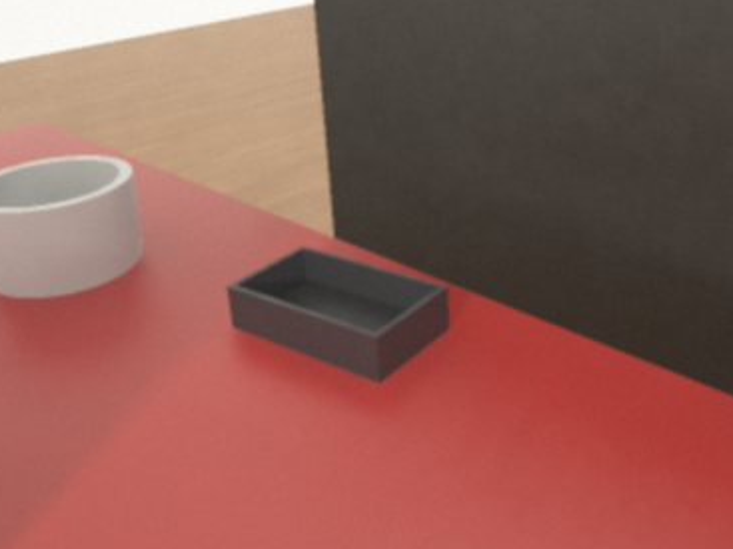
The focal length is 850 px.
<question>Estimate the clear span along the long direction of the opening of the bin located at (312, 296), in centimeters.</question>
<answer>6.0 centimeters</answer>
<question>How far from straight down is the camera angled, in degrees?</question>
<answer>64°</answer>
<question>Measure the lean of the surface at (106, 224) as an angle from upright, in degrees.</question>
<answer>1°</answer>
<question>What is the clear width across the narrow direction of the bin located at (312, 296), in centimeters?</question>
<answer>3.4 centimeters</answer>
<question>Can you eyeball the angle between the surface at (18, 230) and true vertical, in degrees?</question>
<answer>1°</answer>
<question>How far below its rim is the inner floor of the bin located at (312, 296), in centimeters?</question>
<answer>1.4 centimeters</answer>
